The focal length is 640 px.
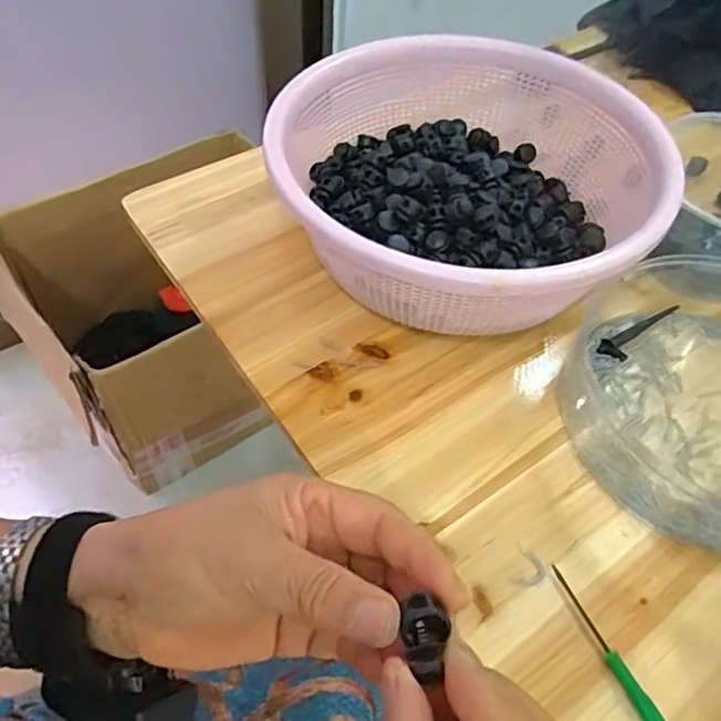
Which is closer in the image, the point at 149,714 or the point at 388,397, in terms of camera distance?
the point at 149,714

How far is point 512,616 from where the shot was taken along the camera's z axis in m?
0.34

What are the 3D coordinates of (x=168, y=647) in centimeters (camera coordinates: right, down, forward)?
(-7.3, 10.9, 24.3)

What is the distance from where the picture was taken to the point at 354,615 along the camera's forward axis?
0.693 ft

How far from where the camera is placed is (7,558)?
260 millimetres

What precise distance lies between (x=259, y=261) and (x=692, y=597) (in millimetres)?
370

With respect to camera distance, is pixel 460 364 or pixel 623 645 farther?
pixel 460 364

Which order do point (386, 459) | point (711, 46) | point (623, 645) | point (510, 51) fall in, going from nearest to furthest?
point (623, 645)
point (386, 459)
point (510, 51)
point (711, 46)

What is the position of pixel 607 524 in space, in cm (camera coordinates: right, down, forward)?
(14.7, 9.8, 38.0)

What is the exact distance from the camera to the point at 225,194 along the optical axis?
55.4 cm

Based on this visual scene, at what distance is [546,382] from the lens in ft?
1.44

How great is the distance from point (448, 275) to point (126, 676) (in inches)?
9.90

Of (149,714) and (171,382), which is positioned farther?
(171,382)

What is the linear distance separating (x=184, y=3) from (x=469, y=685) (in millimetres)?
1279

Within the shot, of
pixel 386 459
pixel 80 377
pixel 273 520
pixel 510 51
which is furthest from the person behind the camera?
pixel 80 377

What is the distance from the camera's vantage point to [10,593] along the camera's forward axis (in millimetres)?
255

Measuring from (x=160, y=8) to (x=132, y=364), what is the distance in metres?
0.68

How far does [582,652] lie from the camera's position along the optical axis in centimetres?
33.4

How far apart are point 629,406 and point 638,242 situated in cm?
11.2

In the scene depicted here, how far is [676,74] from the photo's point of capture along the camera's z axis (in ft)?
2.21

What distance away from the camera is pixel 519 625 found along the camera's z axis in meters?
0.34

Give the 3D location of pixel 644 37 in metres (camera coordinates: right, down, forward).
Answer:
(0.308, -0.351, 0.692)

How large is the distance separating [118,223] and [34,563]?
3.544ft
